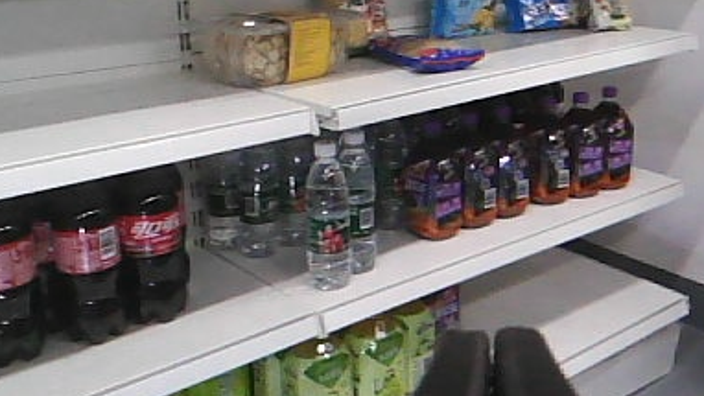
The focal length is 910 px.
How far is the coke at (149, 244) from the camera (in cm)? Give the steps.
Physical size ~ 7.9 cm
Opposite edges: (121, 245), (183, 243)
Size in pixels = sqrt((183 - 121)**2 + (245 - 243)**2) = 62 px
Distance from the camera = focal length * physical size / size in pixels = 910 * 7.9 / 62 = 116.0 cm
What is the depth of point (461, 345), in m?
0.110
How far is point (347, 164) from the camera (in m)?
1.330
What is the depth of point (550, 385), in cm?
9.9
